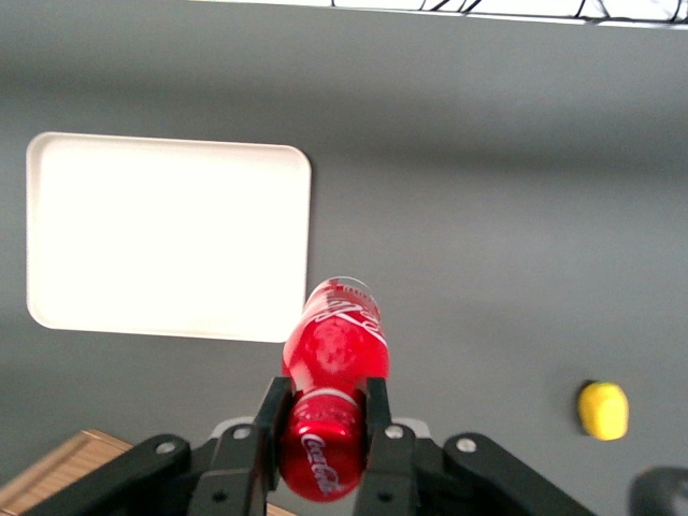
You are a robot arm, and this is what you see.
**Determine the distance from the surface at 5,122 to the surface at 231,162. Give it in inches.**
Around 12.0 inches

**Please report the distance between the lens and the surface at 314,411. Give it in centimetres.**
Around 12.5 centimetres

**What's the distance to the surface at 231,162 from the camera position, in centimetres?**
Around 55.4 centimetres

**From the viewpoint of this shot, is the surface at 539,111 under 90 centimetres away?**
Yes

